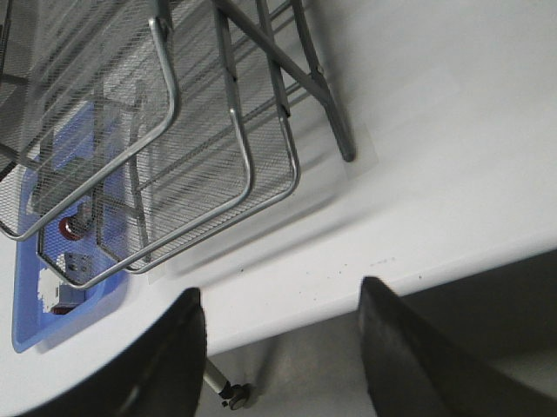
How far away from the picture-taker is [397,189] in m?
0.331

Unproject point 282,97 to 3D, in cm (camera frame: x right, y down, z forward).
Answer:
(0.5, -7.8, 33.0)

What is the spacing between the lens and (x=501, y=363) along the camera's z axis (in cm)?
92.2

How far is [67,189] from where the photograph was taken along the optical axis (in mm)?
341

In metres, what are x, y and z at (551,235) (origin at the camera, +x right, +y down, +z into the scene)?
(0.166, 0.023, 0.261)

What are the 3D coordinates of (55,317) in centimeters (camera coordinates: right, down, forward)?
(-30.9, 16.7, 60.6)

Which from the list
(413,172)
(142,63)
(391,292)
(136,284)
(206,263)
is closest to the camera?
(391,292)

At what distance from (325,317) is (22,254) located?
0.562 m

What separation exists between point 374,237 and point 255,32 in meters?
0.180

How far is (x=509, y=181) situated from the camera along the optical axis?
282mm

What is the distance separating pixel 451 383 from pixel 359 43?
36.8 centimetres

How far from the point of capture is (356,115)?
0.372m

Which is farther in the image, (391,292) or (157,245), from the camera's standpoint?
(157,245)

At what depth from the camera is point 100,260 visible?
455 millimetres

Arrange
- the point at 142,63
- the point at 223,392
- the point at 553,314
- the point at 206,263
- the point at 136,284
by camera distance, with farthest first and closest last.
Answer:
the point at 223,392 → the point at 553,314 → the point at 136,284 → the point at 206,263 → the point at 142,63

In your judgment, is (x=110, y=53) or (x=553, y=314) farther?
(x=553, y=314)

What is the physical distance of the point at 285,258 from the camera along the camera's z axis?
0.384 metres

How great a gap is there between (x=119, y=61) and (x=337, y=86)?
0.612ft

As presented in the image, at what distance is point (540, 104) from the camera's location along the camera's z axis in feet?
0.921

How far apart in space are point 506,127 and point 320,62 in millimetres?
186

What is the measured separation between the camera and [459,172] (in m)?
0.304

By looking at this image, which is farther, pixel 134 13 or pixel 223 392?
pixel 223 392

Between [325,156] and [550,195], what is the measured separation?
17.5 cm
